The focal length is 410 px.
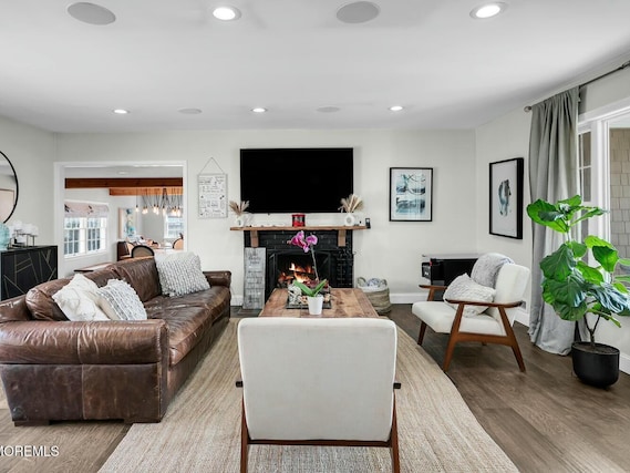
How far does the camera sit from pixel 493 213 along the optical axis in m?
5.46

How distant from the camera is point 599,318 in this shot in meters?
3.32

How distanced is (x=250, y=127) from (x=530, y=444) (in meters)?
4.66

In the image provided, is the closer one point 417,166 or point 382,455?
point 382,455

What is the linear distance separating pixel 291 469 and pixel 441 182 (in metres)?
4.72

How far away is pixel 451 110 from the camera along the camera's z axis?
15.7 feet

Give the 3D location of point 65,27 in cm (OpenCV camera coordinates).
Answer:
(-156, -131, 254)

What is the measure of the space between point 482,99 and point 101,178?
8.27 metres

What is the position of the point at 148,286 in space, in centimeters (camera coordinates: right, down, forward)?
(-167, 50, 411)

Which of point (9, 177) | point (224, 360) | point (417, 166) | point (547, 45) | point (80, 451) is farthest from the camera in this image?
point (417, 166)

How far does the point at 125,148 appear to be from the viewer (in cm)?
575

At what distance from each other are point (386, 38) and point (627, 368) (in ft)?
10.4

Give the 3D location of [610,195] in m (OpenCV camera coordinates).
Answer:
(2.56, -0.36, 3.68)

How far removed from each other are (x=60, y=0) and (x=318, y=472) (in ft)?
9.33

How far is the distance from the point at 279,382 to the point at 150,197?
44.4ft

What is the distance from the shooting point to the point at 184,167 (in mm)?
5757

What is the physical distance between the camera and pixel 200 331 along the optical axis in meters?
3.28

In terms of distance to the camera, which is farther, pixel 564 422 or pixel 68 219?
pixel 68 219

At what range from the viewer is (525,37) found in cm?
284

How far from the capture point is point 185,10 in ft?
7.83

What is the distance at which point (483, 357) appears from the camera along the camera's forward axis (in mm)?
3762

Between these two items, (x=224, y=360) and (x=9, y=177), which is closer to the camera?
(x=224, y=360)

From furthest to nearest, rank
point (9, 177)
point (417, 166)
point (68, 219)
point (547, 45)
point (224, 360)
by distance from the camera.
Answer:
point (68, 219) → point (417, 166) → point (9, 177) → point (224, 360) → point (547, 45)
